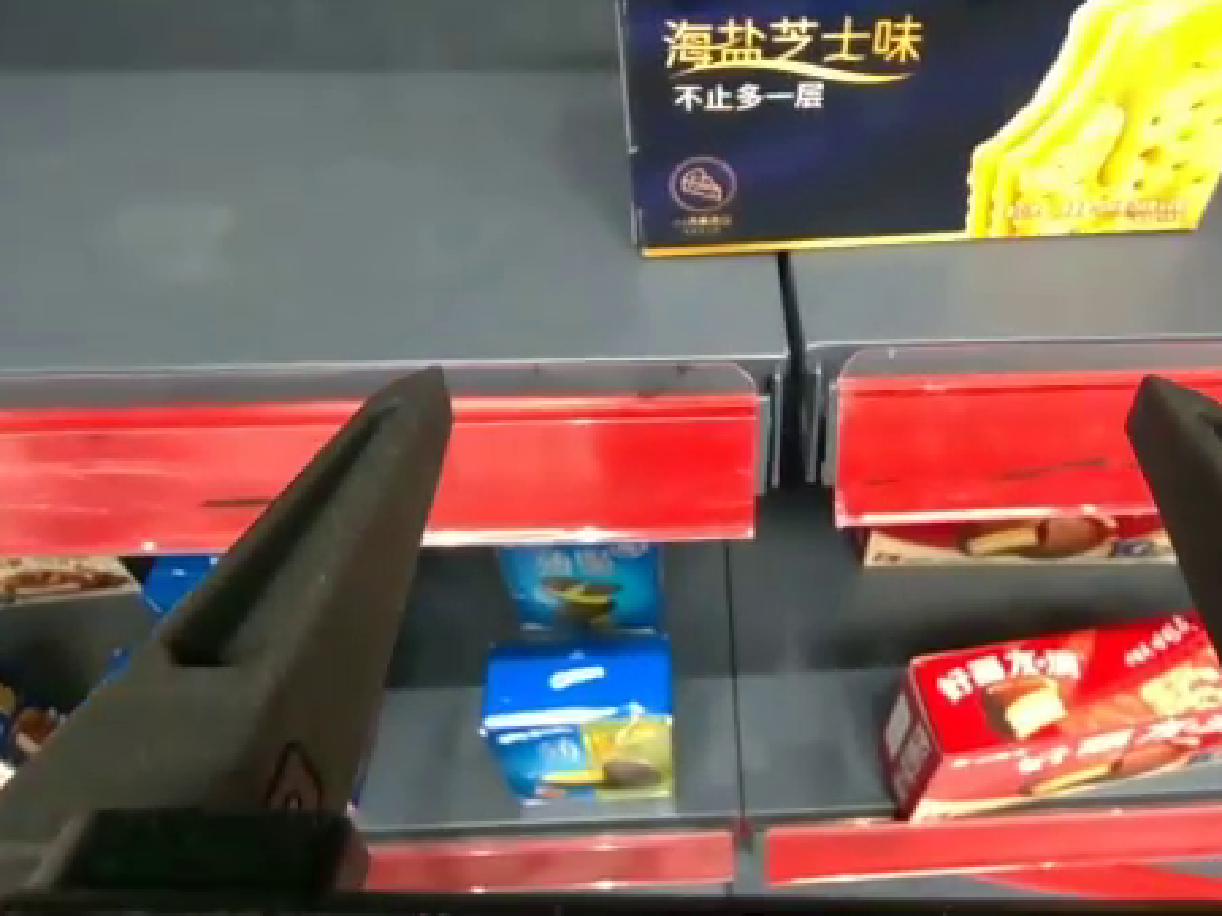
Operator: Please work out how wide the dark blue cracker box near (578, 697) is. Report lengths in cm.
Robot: 9.5 centimetres.
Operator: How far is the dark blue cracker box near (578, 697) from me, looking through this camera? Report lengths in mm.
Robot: 454 millimetres.
